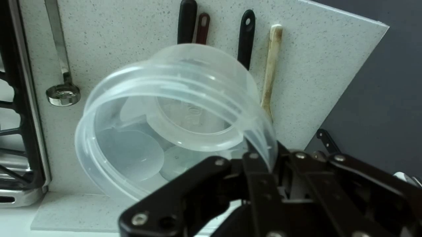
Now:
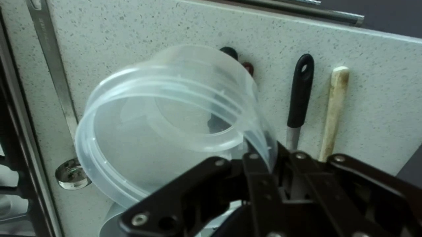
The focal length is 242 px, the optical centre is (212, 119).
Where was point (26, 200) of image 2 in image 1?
[19, 115]
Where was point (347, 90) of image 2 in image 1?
[281, 44]
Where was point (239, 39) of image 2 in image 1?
out of view
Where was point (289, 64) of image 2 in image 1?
[238, 17]
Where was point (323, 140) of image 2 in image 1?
[264, 85]
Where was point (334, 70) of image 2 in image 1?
[271, 26]
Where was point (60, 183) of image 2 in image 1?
[50, 99]
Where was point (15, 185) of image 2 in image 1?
[11, 100]
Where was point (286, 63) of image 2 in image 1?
[235, 16]
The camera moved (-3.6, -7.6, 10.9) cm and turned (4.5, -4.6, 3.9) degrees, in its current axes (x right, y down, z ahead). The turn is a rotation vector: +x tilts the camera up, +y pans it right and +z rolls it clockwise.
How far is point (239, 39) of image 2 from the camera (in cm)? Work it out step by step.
In image 1: out of view, so can't triangulate
Estimated depth: about 30.8 cm
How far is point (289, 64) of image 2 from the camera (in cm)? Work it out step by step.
In image 1: (238, 17)
Lens distortion: small
Without the rotation = (238, 17) rotated by (-4.5, 4.6, -3.9) degrees = (251, 36)
Disparity in x = 251 - 289 = -38 px
Pixels from centre = 251 - 212 = 39 px
Depth = (focal length * move right - pixels from centre * move ahead) / disparity = (242 * (-3.6) - 39 * 10.9) / (-38) = (-871.2 - 425.1) / (-38) = -1296.3 / (-38) = 34.1 cm
